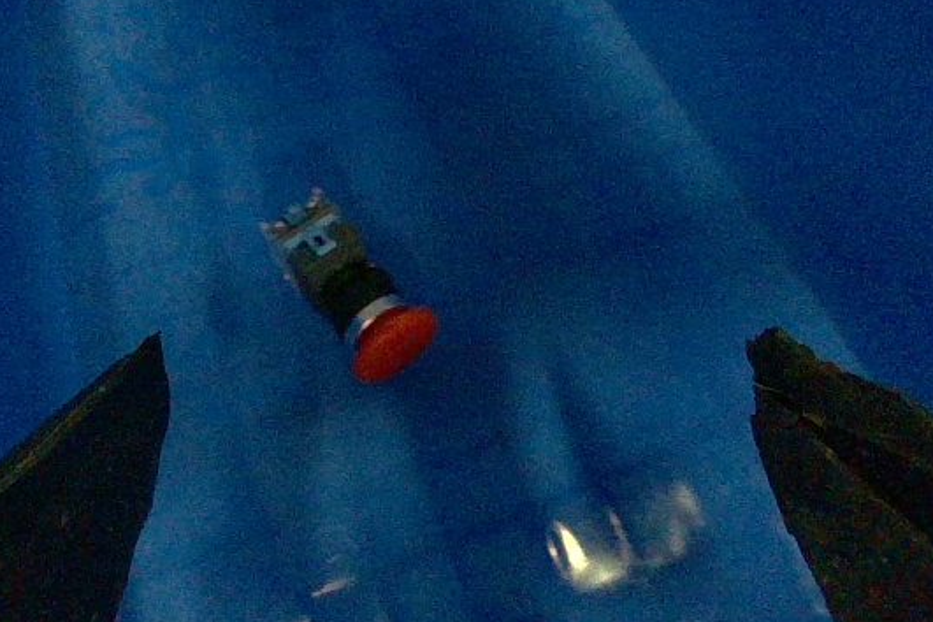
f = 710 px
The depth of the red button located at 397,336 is 26cm.
